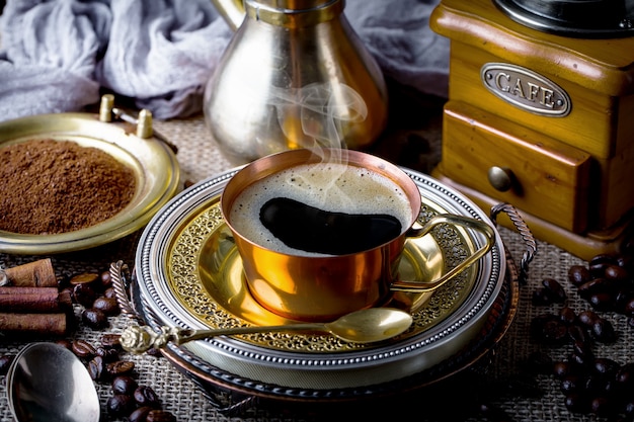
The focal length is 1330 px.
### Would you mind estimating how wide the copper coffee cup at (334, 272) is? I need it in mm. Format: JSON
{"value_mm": 74}

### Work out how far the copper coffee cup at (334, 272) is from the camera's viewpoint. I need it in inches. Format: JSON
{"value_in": 22.5}

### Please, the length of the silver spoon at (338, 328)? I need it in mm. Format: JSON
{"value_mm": 128}

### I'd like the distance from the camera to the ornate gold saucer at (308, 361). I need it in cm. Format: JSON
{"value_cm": 56.3}

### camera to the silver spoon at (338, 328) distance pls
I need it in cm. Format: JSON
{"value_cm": 58.2}

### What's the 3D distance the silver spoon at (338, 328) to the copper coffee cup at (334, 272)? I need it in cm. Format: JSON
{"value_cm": 2.7}

